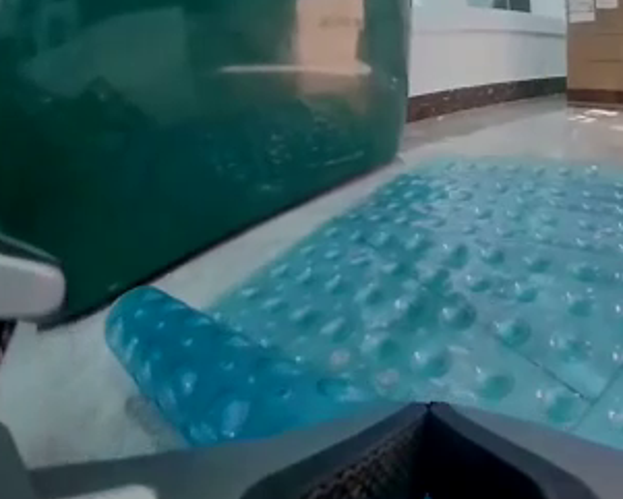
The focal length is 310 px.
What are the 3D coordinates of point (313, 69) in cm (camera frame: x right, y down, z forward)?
(-1.1, -27.0, 45.4)

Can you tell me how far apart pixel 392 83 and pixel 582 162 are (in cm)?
37.2

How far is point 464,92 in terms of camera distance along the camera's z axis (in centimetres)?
109.7

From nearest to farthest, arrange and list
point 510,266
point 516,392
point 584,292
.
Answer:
point 516,392
point 584,292
point 510,266

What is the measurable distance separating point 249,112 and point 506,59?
128.7 centimetres

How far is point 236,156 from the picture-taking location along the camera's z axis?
0.454 m

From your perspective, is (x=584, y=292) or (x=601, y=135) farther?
(x=601, y=135)

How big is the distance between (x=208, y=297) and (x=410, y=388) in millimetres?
260

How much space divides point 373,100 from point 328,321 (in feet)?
1.427

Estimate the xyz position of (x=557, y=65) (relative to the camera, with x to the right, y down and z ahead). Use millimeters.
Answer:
(1181, -1006, 1143)

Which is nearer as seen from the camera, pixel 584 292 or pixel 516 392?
pixel 516 392

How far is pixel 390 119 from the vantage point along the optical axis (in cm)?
57.2

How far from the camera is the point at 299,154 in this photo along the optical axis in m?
0.504

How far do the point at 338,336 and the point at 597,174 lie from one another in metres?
0.431

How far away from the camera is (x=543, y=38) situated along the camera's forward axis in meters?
1.072

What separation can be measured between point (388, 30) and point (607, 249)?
50.6cm

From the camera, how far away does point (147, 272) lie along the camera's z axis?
0.460 metres

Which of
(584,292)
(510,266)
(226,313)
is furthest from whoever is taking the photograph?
(226,313)

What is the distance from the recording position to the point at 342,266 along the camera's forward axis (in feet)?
1.064

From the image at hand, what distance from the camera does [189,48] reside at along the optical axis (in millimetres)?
366

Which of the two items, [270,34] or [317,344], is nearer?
[317,344]

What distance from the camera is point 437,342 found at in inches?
7.57

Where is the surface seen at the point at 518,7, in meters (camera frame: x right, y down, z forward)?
(1.058, -1.458, 1.281)
